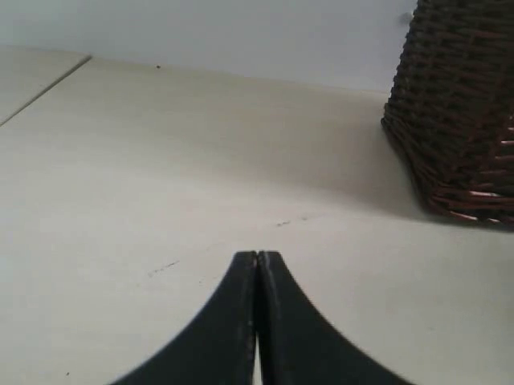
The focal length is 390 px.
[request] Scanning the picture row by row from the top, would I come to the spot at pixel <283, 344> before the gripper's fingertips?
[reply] no
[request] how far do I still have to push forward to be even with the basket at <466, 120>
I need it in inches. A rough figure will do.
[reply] 10 in
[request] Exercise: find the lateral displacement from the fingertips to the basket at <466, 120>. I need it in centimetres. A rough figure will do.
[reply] 19 cm to the right
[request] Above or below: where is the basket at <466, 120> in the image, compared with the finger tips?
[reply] above
